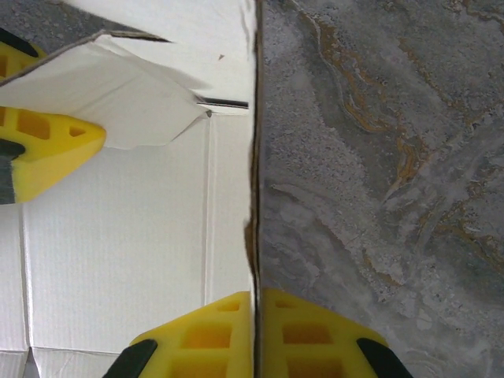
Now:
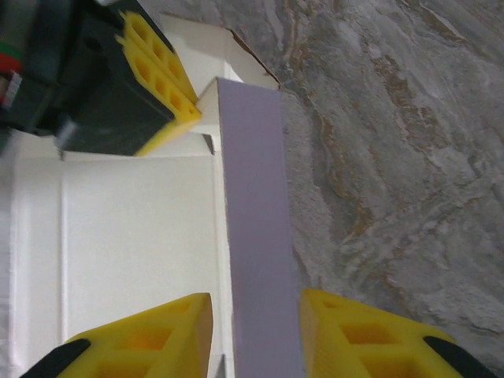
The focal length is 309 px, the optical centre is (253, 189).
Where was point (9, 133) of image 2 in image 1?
moved
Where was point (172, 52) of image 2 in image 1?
moved
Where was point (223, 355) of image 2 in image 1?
hidden
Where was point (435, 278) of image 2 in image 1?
out of view
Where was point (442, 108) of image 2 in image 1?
out of view
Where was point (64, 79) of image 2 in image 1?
moved
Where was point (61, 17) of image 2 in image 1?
moved
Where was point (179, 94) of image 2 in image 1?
moved
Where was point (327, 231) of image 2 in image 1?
[361, 186]
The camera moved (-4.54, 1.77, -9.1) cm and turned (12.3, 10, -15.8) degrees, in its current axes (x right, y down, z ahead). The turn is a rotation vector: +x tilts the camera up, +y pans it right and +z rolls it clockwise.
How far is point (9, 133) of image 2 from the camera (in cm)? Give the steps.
Match in image 1: it moved, so can't triangulate
Estimated depth ≈ 10.9 cm
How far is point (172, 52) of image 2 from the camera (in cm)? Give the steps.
Match in image 1: it moved, so can't triangulate
Estimated depth ≈ 16.3 cm
